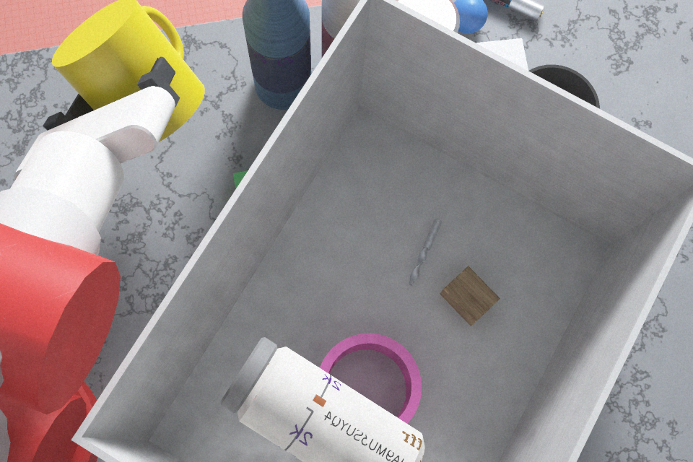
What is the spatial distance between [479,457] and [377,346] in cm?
14.3

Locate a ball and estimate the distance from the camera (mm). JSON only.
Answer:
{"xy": [471, 15], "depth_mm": 838}

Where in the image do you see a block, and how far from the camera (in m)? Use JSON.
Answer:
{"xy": [469, 296], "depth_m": 0.768}

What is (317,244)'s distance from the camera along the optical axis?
0.804 m

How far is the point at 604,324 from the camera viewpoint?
0.654 metres

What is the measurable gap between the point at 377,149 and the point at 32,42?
1.331 metres

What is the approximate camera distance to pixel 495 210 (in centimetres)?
81.8

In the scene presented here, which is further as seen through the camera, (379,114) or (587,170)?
(379,114)

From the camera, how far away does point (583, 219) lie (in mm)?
791

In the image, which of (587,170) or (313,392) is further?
(587,170)

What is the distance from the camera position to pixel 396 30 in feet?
2.176

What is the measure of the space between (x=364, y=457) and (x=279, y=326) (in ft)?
0.714

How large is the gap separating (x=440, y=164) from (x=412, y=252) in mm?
98

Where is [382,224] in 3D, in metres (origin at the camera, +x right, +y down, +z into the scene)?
(0.037, -0.007, 0.811)

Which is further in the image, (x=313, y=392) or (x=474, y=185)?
(x=474, y=185)

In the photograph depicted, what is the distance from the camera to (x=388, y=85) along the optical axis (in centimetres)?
76.2

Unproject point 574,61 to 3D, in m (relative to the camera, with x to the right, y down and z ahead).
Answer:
(0.244, -0.182, 0.868)

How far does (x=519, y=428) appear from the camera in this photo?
29.36 inches

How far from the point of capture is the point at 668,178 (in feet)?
2.098
